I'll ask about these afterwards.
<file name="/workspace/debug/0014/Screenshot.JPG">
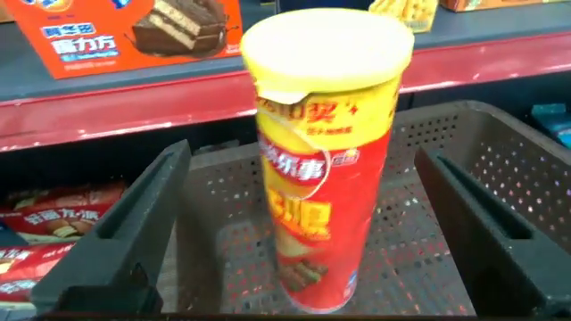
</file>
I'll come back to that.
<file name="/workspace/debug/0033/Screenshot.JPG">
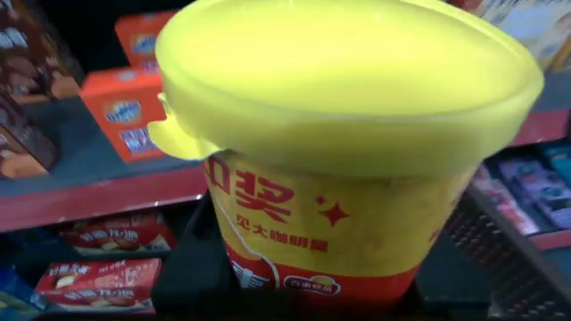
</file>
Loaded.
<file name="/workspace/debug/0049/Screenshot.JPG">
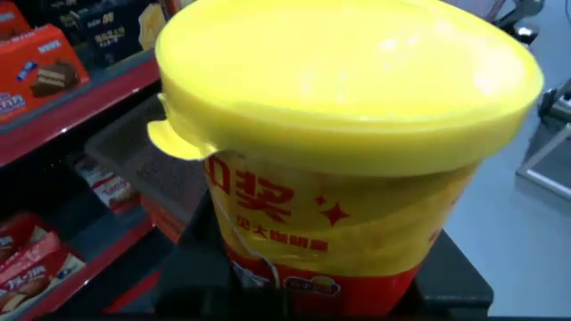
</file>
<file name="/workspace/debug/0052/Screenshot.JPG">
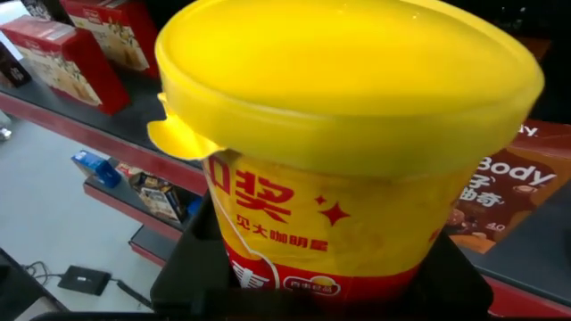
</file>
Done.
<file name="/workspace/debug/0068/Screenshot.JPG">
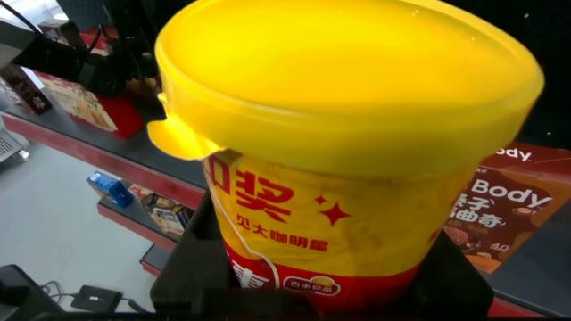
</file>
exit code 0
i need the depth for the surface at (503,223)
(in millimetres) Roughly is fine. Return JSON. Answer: {"estimate_mm": 238}
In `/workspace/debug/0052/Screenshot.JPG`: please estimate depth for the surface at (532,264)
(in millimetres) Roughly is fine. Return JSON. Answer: {"estimate_mm": 337}
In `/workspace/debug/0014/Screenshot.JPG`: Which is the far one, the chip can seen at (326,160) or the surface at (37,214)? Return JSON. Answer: {"estimate": "surface at (37,214)"}
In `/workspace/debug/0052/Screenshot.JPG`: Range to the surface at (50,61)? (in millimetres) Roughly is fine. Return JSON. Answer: {"estimate_mm": 531}
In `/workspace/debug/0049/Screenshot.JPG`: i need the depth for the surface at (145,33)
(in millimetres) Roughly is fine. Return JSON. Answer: {"estimate_mm": 613}
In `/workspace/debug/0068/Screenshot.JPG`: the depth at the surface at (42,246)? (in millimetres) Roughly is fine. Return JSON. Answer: {"estimate_mm": 1533}
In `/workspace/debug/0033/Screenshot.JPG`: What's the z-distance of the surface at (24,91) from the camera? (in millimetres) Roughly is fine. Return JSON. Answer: {"estimate_mm": 450}
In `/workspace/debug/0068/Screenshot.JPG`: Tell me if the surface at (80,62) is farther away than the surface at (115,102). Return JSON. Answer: {"estimate": false}
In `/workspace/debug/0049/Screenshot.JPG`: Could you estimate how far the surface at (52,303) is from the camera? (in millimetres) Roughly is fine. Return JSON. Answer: {"estimate_mm": 674}
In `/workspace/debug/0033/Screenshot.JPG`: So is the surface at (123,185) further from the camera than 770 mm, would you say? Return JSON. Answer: {"estimate": false}
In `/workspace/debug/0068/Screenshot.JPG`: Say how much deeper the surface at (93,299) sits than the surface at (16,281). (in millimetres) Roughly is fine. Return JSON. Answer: {"estimate_mm": 831}
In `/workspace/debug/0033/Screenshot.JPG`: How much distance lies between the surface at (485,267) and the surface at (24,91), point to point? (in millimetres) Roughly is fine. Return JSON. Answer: {"estimate_mm": 704}
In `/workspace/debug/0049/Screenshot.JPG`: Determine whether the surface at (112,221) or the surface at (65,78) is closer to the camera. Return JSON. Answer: {"estimate": "surface at (65,78)"}
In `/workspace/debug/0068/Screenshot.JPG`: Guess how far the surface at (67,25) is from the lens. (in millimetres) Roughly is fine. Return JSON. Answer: {"estimate_mm": 677}
